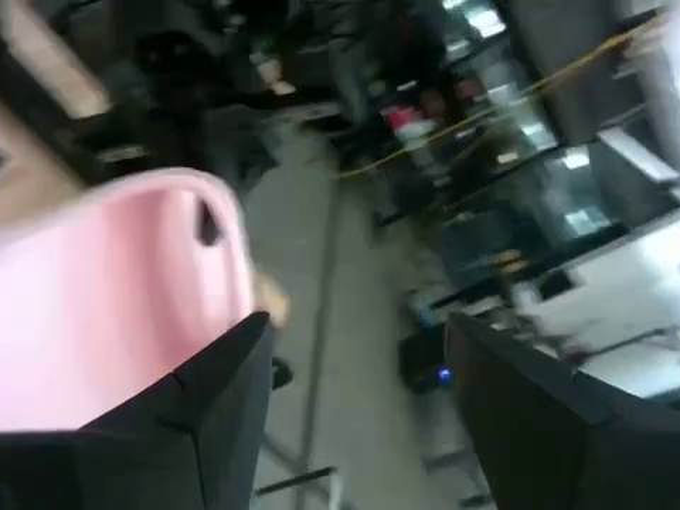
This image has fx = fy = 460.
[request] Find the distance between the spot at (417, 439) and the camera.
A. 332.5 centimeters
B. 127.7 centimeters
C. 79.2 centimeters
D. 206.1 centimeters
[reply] A. 332.5 centimeters
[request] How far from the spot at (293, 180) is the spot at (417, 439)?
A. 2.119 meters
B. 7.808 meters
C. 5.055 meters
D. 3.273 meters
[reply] A. 2.119 meters
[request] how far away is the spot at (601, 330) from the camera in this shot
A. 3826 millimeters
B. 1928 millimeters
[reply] A. 3826 millimeters
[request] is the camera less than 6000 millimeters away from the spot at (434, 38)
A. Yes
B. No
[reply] A. Yes
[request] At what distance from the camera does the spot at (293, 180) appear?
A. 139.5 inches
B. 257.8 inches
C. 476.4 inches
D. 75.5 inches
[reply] A. 139.5 inches
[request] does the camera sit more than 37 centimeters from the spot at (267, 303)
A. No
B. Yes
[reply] B. Yes
